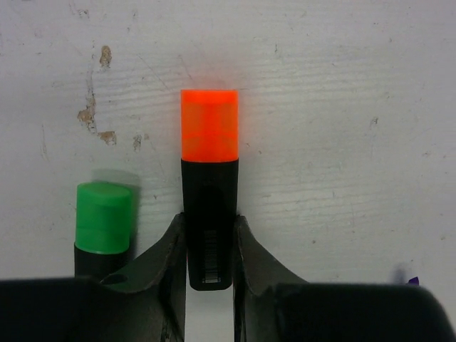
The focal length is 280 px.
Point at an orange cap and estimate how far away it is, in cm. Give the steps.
Pixel: (209, 110)
Opposite edges: (209, 90), (209, 162)
Apparent span = 162 - 90 = 72 px
True span ≈ 3.1 cm
Depth = focal length * true span / apparent span = 280 * 3.1 / 72 = 12.1 cm
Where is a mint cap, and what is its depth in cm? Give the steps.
Pixel: (103, 203)
Opposite edges: (102, 254), (105, 182)
Apparent span = sqrt((105 - 102)^2 + (254 - 182)^2) = 72 px
True span ≈ 3.5 cm
Depth = focal length * true span / apparent span = 280 * 3.5 / 72 = 13.6 cm
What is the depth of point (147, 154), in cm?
14.2
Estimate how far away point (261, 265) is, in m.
0.08
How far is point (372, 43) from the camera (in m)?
0.13
